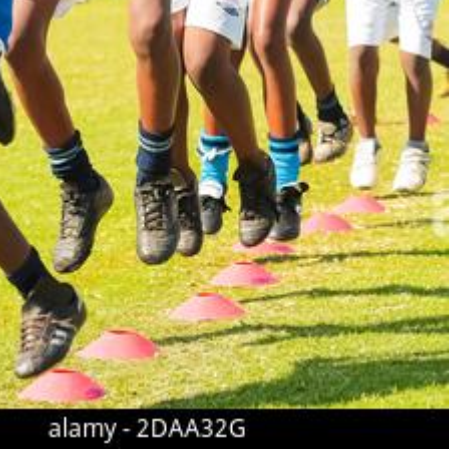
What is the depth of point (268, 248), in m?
16.672
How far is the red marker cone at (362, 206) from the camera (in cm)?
1865.6
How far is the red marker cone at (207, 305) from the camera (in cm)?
1366.4
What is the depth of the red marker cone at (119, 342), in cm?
1234.4
